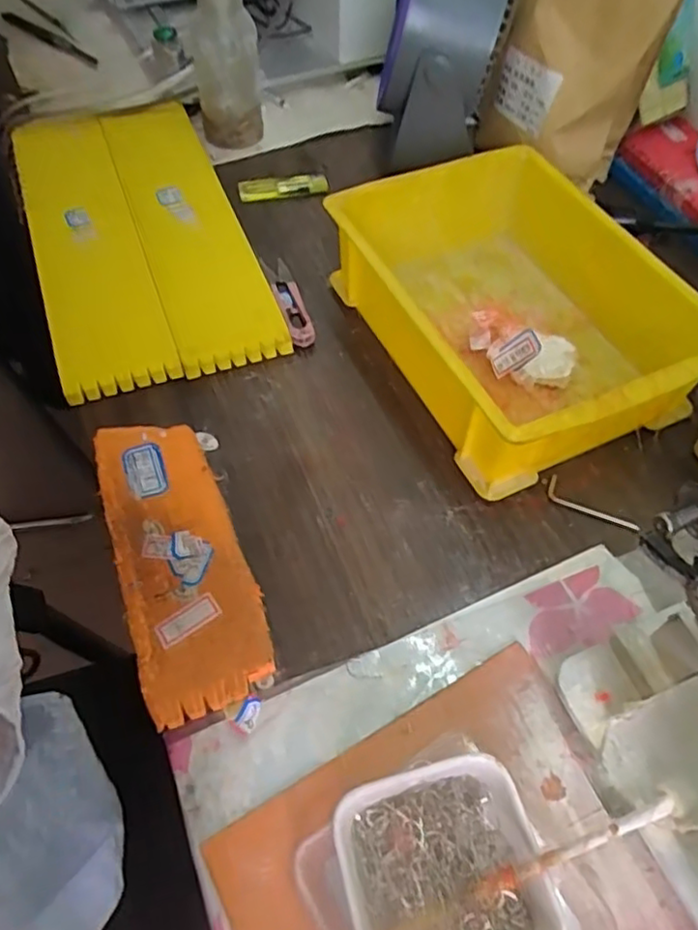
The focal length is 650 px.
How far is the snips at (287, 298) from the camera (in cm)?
49.9
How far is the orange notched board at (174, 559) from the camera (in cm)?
38.1
